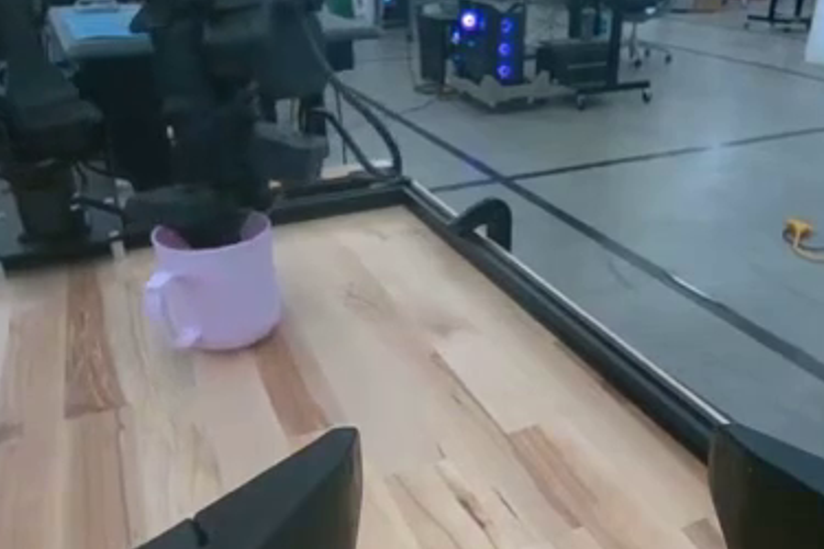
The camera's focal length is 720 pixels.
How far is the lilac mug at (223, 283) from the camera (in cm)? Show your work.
Real span ≈ 9.6 cm
Edge pixels: (145, 294), (276, 276)
Apparent span = √((276 - 145)² + (294 - 276)²) = 132 px
Distance from the camera = focal length × real span / apparent span = 720 × 9.6 / 132 = 52.4 cm
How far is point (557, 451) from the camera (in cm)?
45.5
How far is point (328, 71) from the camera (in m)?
0.502
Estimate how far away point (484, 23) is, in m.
4.539
